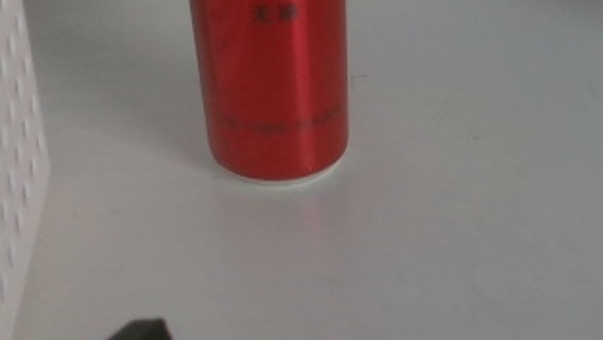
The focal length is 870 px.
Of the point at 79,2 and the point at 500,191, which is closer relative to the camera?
the point at 500,191

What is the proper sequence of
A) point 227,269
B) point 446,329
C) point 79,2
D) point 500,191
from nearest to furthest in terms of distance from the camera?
point 446,329 → point 227,269 → point 500,191 → point 79,2

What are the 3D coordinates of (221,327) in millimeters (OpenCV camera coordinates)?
(-25, 50, 284)

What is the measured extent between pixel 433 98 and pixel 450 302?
136 mm

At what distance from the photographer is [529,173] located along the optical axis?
1.134 feet

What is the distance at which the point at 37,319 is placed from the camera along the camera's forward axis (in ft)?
0.952

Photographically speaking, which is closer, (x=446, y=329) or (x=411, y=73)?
(x=446, y=329)

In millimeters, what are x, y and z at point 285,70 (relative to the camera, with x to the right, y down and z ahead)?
(-6, -36, 318)

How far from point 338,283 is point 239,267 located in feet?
0.117

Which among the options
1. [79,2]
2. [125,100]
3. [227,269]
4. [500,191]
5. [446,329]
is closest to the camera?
[446,329]

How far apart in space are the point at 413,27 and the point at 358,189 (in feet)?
0.494

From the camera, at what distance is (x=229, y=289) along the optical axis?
0.299 m

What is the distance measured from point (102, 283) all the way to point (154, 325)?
0.631ft

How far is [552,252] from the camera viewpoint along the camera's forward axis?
0.304m

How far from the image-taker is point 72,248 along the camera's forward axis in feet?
1.052

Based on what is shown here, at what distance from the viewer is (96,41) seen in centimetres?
46.1

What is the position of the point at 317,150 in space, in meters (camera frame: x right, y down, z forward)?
(0.006, -0.008, 0.344)

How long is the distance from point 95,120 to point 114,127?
0.039 ft

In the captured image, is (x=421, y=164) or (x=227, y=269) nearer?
(x=227, y=269)

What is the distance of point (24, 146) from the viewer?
0.978 feet

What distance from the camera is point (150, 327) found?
0.380 ft

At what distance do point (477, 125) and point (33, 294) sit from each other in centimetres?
19.0

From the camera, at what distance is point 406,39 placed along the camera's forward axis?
0.451 m
